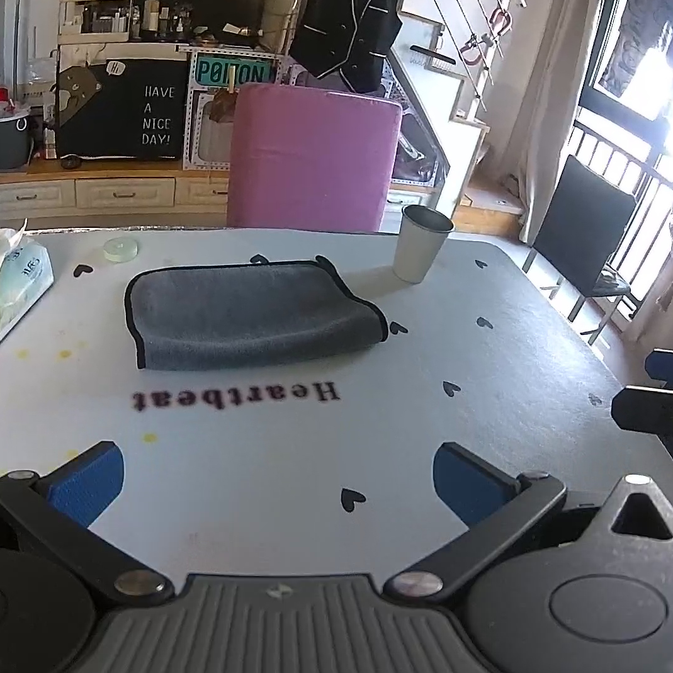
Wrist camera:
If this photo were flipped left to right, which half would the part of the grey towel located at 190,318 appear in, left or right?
right
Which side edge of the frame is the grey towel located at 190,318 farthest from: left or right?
right
